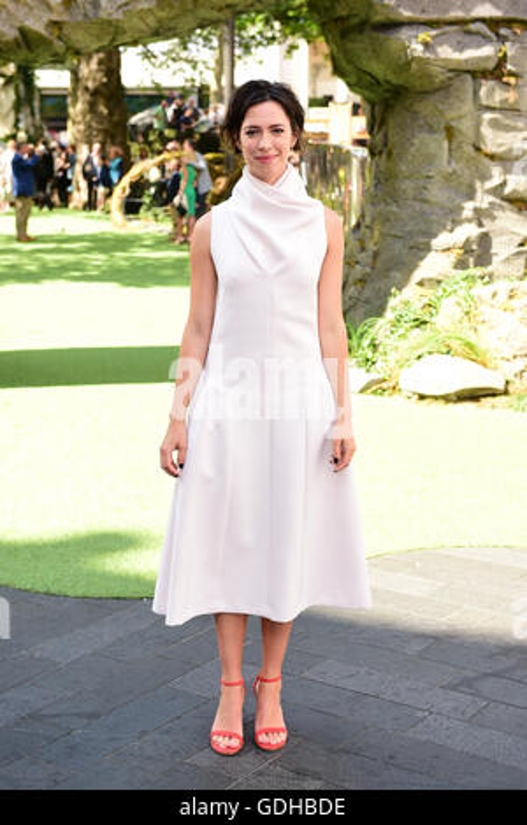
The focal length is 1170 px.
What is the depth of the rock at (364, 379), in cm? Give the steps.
Endpoints: (349, 379), (383, 379)
True span ~ 26.9 cm
Span in pixels = 383 - 349 = 34 px
Distance = focal length * true span / span in pixels = 1170 * 26.9 / 34 = 925.7 cm
